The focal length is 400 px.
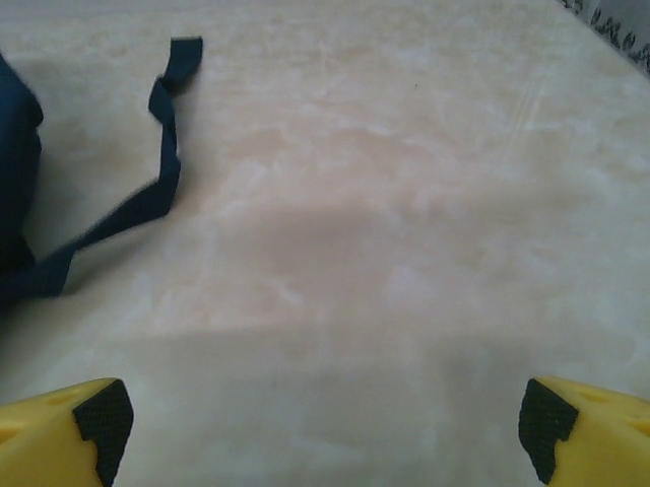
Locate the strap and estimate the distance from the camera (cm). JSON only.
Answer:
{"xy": [153, 198], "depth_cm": 19.0}

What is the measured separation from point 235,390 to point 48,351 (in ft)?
0.26

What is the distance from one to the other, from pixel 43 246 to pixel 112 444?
14.2 centimetres

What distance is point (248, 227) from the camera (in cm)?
19.2

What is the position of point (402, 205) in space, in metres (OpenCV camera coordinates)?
(0.038, -0.021, 0.197)

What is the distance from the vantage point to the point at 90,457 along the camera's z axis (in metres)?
0.08

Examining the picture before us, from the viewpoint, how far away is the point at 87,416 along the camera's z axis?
0.08m

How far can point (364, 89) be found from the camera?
26.6 cm

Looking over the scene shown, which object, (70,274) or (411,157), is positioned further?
(411,157)

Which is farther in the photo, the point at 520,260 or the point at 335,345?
the point at 520,260

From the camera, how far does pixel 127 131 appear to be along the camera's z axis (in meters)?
0.25

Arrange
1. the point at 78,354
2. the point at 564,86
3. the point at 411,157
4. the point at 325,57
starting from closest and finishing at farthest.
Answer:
1. the point at 78,354
2. the point at 411,157
3. the point at 564,86
4. the point at 325,57

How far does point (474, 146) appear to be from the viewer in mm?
223

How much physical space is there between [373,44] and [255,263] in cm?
22.0

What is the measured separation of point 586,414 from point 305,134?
20.0 cm

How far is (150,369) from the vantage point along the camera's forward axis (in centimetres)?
14.8

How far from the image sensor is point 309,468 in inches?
4.93

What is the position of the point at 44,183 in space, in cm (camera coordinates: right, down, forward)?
(-15.6, -3.6, 21.9)
